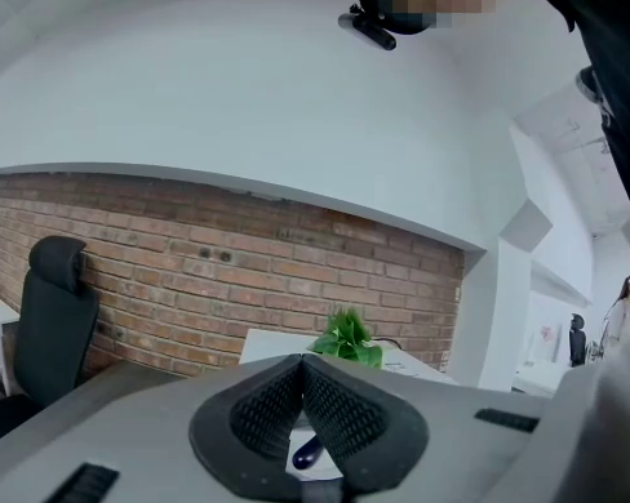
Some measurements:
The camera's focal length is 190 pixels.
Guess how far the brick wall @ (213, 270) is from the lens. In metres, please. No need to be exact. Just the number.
0.58
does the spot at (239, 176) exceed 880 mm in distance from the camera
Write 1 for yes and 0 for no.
0
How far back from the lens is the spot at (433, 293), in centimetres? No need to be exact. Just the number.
78
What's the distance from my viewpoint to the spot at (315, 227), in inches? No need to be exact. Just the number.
27
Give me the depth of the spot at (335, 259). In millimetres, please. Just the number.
681
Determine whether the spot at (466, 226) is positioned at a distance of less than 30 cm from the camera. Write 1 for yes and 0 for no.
0
